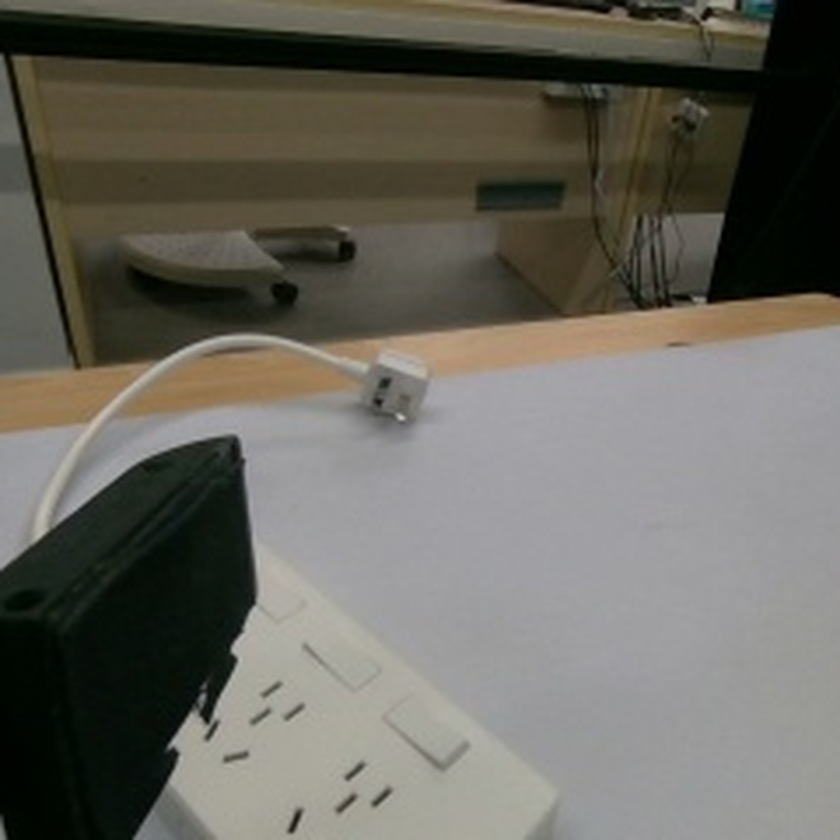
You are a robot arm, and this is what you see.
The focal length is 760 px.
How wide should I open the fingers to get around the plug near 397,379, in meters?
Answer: The plug near 397,379: about 0.036 m.
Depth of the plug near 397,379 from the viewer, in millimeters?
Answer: Close to 440 mm.
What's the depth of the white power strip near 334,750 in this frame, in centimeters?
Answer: Approximately 25.1 cm.
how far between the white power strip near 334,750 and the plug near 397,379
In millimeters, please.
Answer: It comes to 231 mm.
